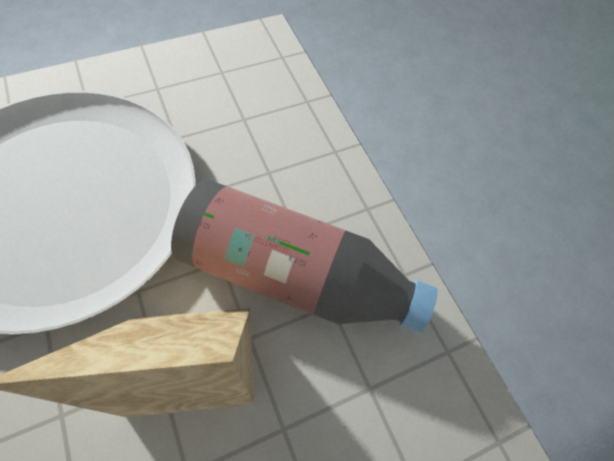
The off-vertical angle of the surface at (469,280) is 90°.
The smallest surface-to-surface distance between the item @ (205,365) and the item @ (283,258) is 1.3 cm.
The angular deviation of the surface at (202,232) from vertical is 57°.
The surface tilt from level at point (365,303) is 51°.
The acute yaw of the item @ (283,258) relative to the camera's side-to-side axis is 21°.
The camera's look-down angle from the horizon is 63°.
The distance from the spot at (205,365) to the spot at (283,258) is 11.6 cm.
